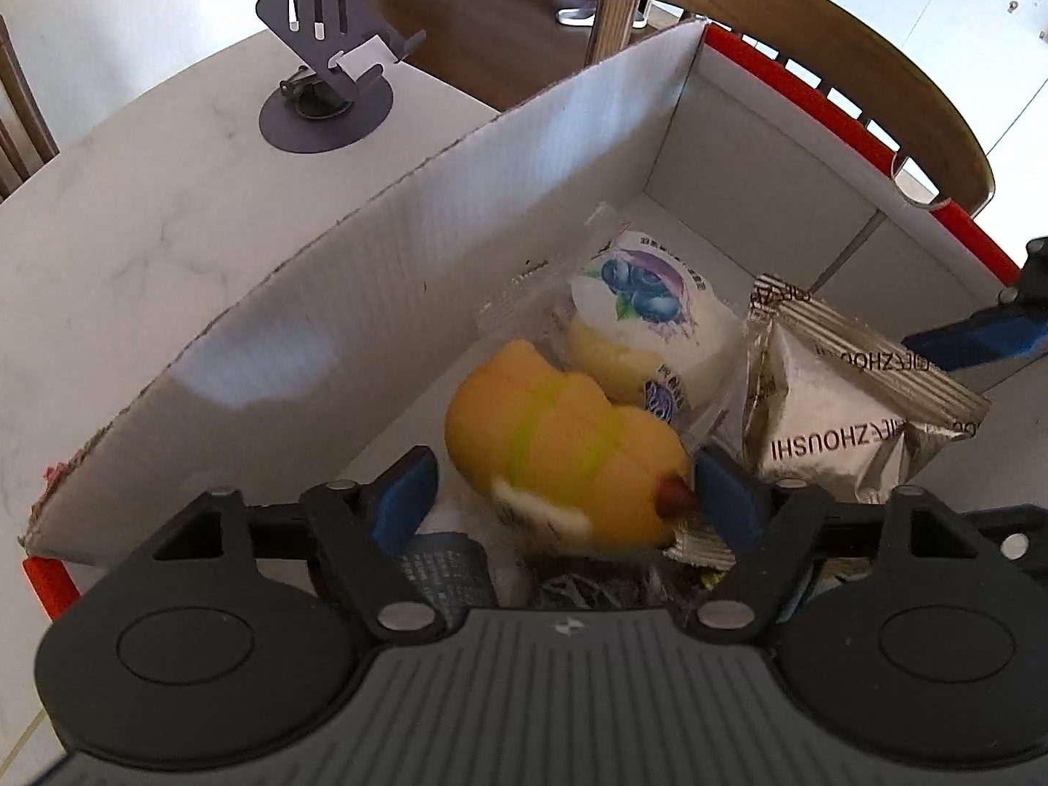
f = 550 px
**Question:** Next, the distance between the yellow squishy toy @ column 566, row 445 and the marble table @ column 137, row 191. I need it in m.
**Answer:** Approximately 0.290 metres

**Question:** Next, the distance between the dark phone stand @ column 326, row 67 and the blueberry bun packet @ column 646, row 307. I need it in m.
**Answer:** Approximately 0.193 metres

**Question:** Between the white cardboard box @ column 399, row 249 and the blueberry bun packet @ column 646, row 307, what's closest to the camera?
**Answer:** The white cardboard box

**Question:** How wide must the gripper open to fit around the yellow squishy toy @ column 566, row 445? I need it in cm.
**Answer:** Approximately 4.1 centimetres

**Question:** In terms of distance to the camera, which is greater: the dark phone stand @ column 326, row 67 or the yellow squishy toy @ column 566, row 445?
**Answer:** The dark phone stand

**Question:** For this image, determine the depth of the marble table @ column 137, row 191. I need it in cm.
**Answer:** Approximately 23.6 centimetres

